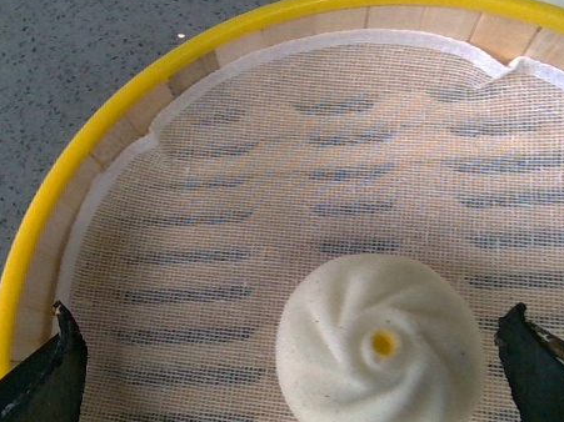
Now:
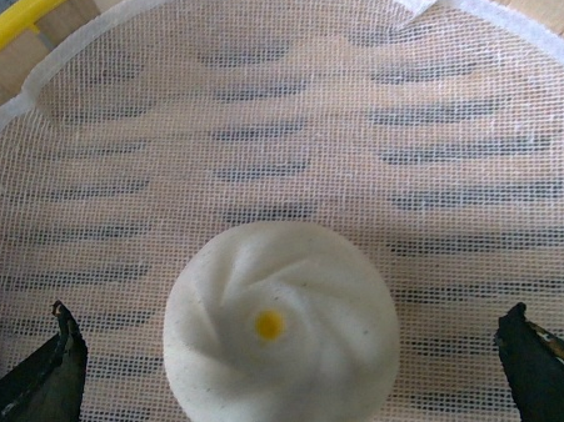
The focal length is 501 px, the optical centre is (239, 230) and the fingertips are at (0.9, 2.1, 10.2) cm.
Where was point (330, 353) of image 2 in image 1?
[434, 369]
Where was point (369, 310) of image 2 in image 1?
[464, 334]
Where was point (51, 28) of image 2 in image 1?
[180, 80]
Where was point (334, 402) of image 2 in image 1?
[435, 412]
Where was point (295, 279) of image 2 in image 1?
[403, 305]
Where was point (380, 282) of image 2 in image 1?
[469, 311]
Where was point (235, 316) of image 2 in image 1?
[353, 335]
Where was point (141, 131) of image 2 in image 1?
[245, 168]
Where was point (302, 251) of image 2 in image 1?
[405, 282]
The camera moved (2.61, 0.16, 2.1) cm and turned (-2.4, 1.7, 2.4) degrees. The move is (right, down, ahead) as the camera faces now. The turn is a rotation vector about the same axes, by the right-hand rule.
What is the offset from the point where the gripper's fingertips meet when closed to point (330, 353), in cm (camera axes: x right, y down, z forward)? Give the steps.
Same point in image 1: (434, 369)
Lens distortion: small
Corrected for the turn = (434, 369) rotated by (2.4, -1.7, -2.4) degrees = (420, 337)
Parallax in x = 420 - 330 = 90 px
Pixels from centre = 420 - 239 = 181 px
Depth = (focal length * move right - pixels from centre * move ahead) / parallax = (501 * 2.61 - 181 * 2.1) / 90 = (1307.61 - 380.1) / 90 = 927.51 / 90 = 10.3 cm
Right of the camera = (x - centre x) * depth / focal length = (330 - 239) * 10.3 / 501 = 1.9 cm
Down from the camera = (y - centre y) * depth / focal length = (353 - 230) * 10.3 / 501 = 2.5 cm
Offset = (right, down, depth) - fingertips = (1.9, 2.5, 10.3) - (0.9, 2.1, 10.2) = (1.0, 0.4, 0.1) cm
Between the fingers? yes
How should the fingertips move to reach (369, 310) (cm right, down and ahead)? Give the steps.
Same point in image 1: (464, 334)
Lens distortion: small
Corrected for the turn = (464, 334) rotated by (2.4, -1.7, -2.4) degrees = (448, 302)
Parallax in x = 448 - 369 = 79 px
Pixels from centre = 448 - 239 = 209 px
Depth = (focal length * move right - pixels from centre * move ahead) / parallax = (501 * 2.61 - 209 * 2.1) / 79 = (1307.61 - 438.9) / 79 = 868.71 / 79 = 11.0 cm
Right of the camera = (x - centre x) * depth / focal length = (369 - 239) * 11.0 / 501 = 2.9 cm
Down from the camera = (y - centre y) * depth / focal length = (310 - 230) * 11.0 / 501 = 1.8 cm
Offset = (right, down, depth) - fingertips = (2.9, 1.8, 11.0) - (0.9, 2.1, 10.2) = (2.0, -0.3, 0.8) cm
Between the fingers? maybe
